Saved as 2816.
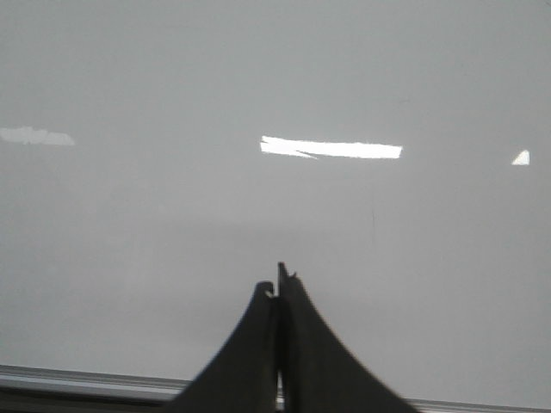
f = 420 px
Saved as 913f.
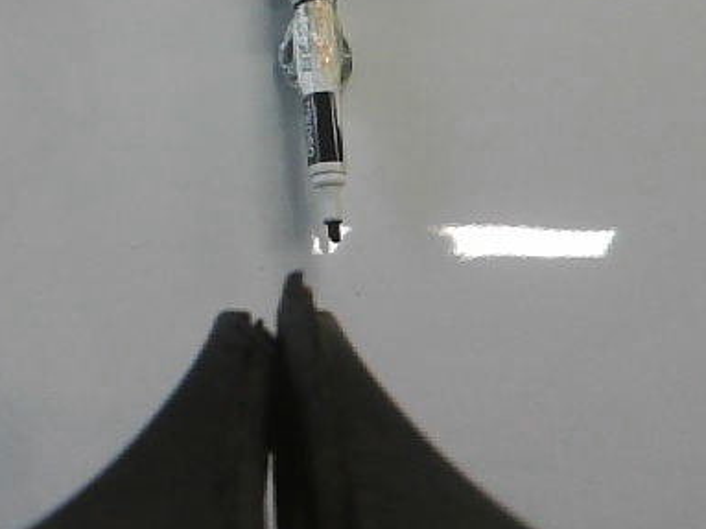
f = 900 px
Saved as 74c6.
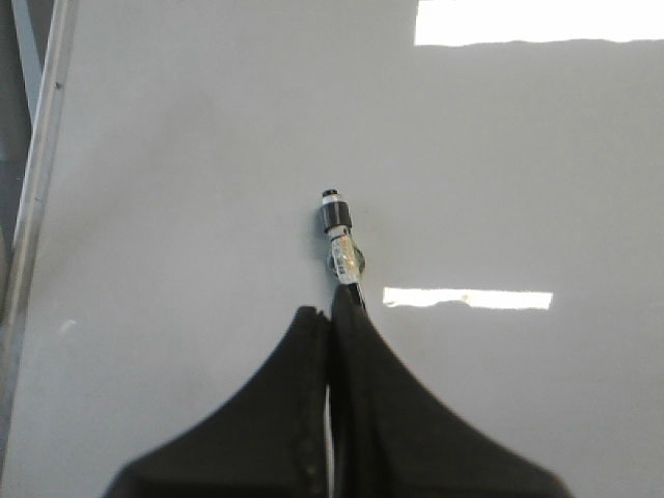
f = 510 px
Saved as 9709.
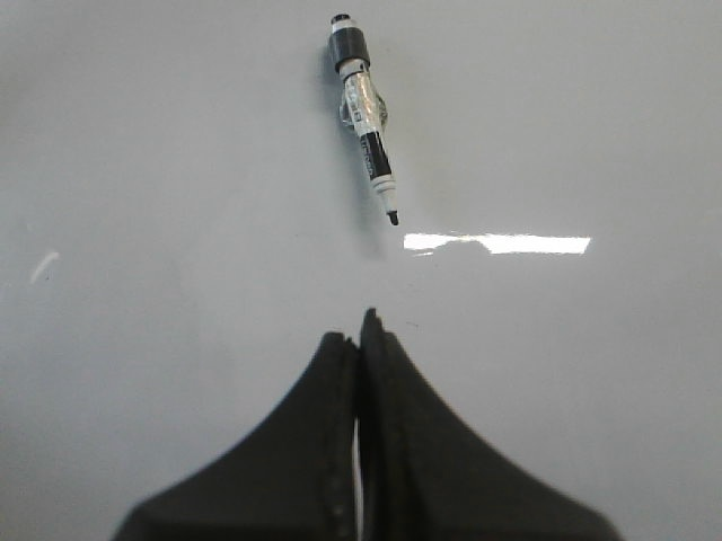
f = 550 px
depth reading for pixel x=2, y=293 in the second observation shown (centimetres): 35.9
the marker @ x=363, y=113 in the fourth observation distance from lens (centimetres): 34.6
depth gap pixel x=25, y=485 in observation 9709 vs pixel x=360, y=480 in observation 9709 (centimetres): 28.2
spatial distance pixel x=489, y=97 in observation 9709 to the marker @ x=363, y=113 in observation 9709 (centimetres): 8.8
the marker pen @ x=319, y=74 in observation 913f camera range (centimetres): 34.6
